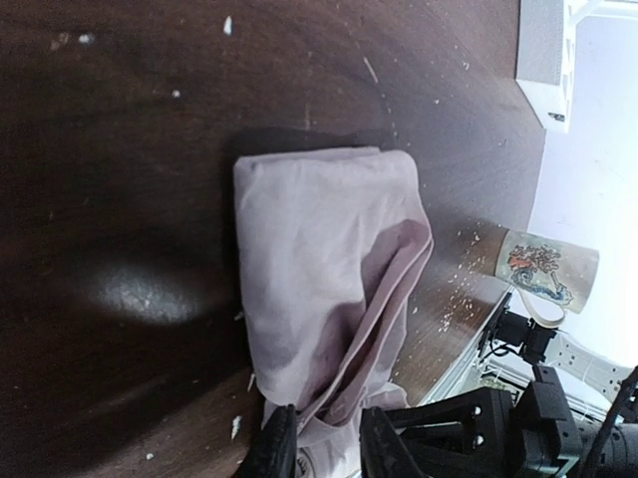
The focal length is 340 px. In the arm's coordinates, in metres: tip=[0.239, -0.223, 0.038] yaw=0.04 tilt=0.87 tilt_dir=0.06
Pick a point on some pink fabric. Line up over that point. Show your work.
Pink fabric: at (335, 234)
Spot straight below the gripper: (279, 384)
Gap right in the image ≈ 0.026 m
Gap up in the image ≈ 0.047 m
Image right, in the arm's axes = (cos(yaw), sin(yaw)) = (cos(0.04), sin(0.04)) = (0.999, 0.040)
Image up, in the arm's axes = (-sin(yaw), cos(yaw)) = (-0.040, 0.999)
Move = gap right * image right + gap up * image up = 0.026 * (0.999, 0.040) + 0.047 * (-0.040, 0.999) = (0.024, 0.048) m
Target = tip + move = (0.239, -0.223) + (0.024, 0.048) = (0.263, -0.175) m
Length of the move = sqrt(0.024^2 + 0.048^2) = 0.054 m
Already lined up (within 0.02 m)? 0.054 >= 0.02, so no
